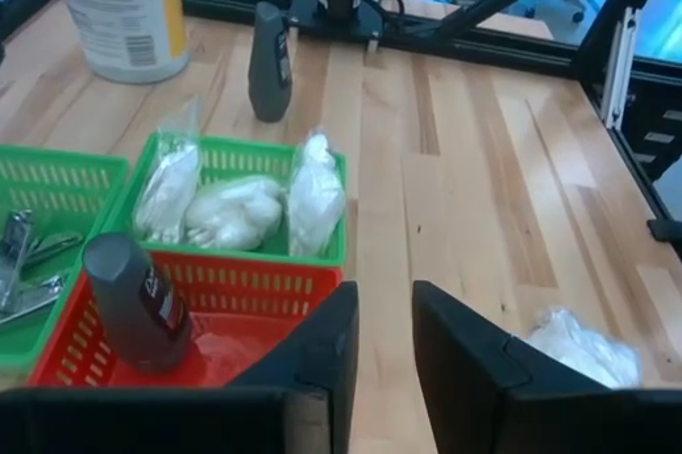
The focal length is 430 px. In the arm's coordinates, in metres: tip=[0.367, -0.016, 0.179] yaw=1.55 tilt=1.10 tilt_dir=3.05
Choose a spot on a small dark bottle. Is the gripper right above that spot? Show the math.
Small dark bottle: pixel (137, 304)
Going straight down, the gripper lands: below the image
Error right in the image ≈ -0.102 m
Error up in the image ≈ 0.051 m
Image right, in the arm's axes = (cos(yaw), sin(yaw)) = (cos(1.55), sin(1.55)) = (0.021, 1.000)
Image up, in the arm's axes = (-sin(yaw), cos(yaw)) = (-1.000, 0.021)
Move = error right · image right + error up · image up = -0.102 · (0.021, 1.000) + 0.051 · (-1.000, 0.021) = (-0.053, -0.101) m
Goal = tip + move = (0.367, -0.016) + (-0.053, -0.101) = (0.314, -0.117) m
Length of the move = √((-0.053)² + (-0.101)²) = 0.114 m
Lined up (within 0.02 m)? 0.114 ≥ 0.02, so no
